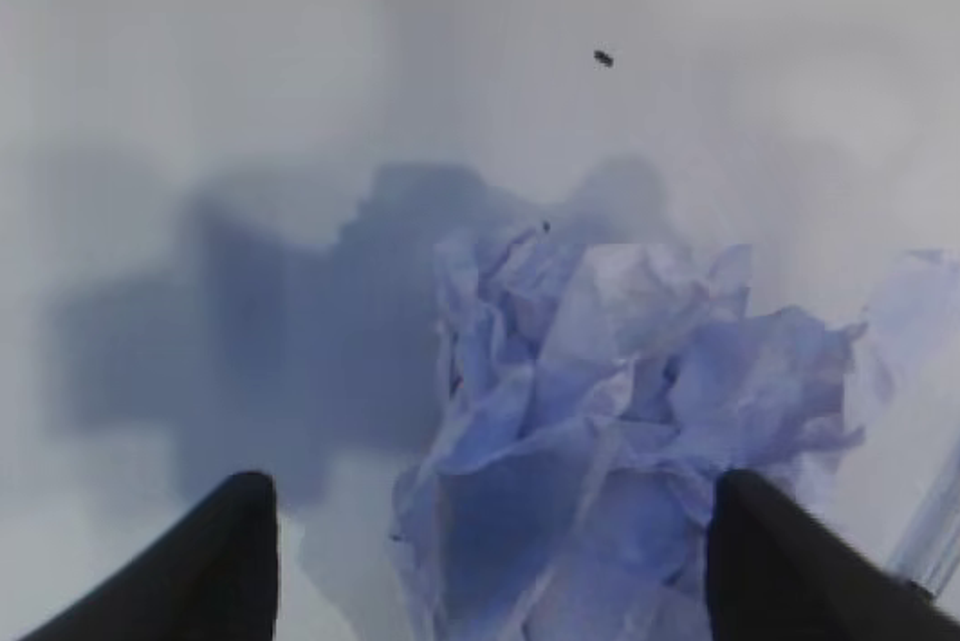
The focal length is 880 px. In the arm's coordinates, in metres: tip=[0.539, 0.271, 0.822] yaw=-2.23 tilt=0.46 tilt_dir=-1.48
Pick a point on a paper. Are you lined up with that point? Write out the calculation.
Paper: at (609, 374)
Spot straight below the gripper: (478, 519)
Error right in the picture ≈ 0.019 m
Error up in the picture ≈ 0.021 m
Picture right, in the arm's axes = (cos(yaw), sin(yaw)) = (cos(-2.23), sin(-2.23)) = (-0.612, -0.790)
Picture up, in the arm's axes = (-sin(yaw), cos(yaw)) = (0.790, -0.612)
Move = error right × picture right + error up × picture up = 0.019 × (-0.612, -0.790) + 0.021 × (0.790, -0.612) = (0.005, -0.028) m
New position = tip + move = (0.539, 0.271) + (0.005, -0.028) = (0.544, 0.243) m
Distance to move = √(0.005² + (-0.028)²) = 0.028 m
Lined up (within 0.02 m)? 0.028 ≥ 0.02, so no
